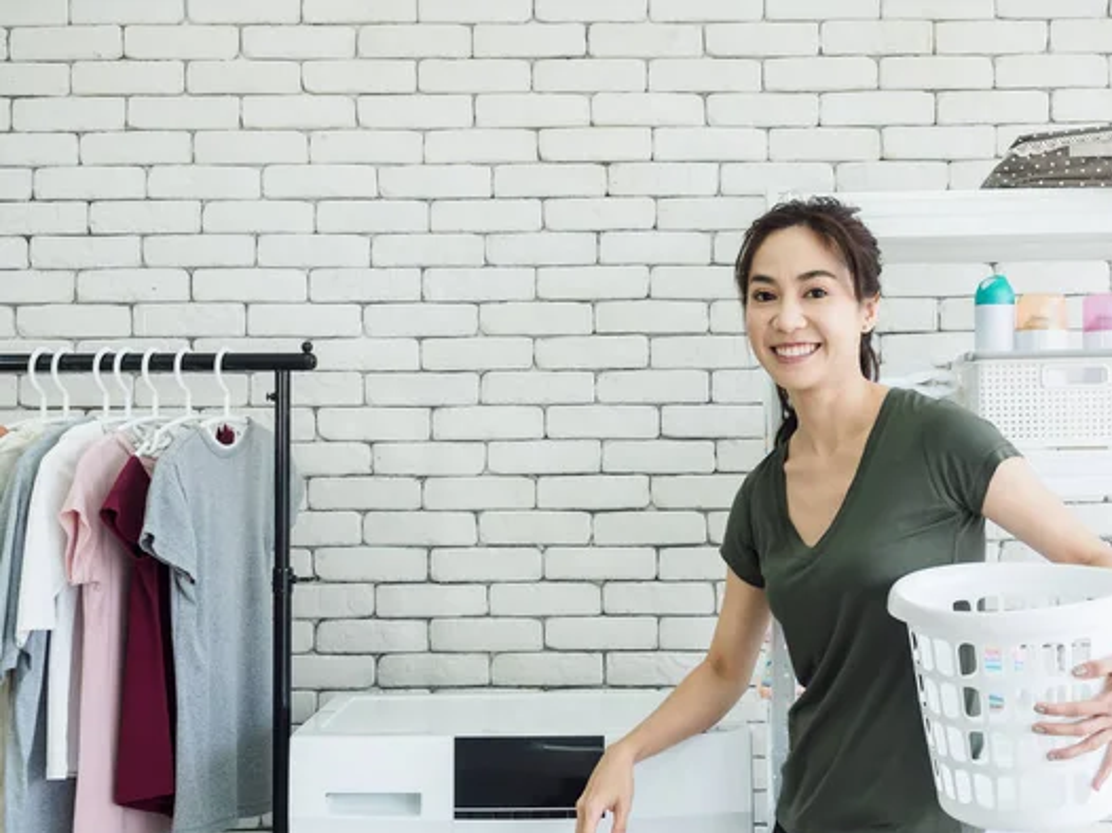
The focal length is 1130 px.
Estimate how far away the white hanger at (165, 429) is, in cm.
197.9
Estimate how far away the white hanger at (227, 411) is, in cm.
206.4
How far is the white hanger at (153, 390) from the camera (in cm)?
201.0
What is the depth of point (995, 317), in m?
1.997
